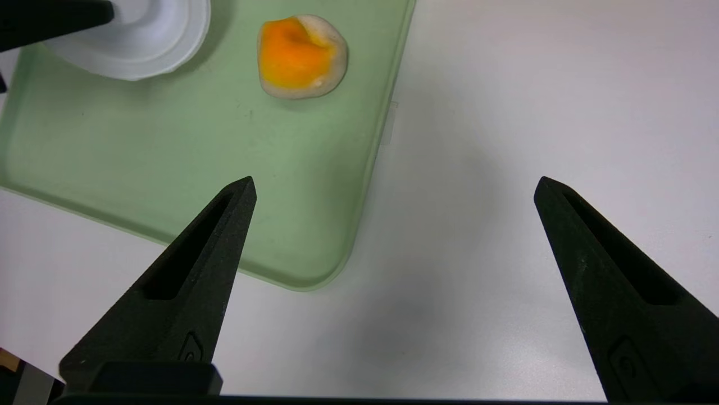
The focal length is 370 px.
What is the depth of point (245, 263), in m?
0.267
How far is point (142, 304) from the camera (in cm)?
7.0
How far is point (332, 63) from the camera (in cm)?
23.7
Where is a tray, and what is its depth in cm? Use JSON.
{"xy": [123, 151], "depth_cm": 31.5}
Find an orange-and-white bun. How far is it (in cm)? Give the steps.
Location: (300, 43)
Opposite edges: (257, 60), (347, 51)
Apparent span = sqrt((347 - 257)^2 + (60 - 51)^2) = 90 px
Real span ≈ 5.9 cm
Distance from the camera = focal length * real span / apparent span = 370 * 5.9 / 90 = 24.3 cm
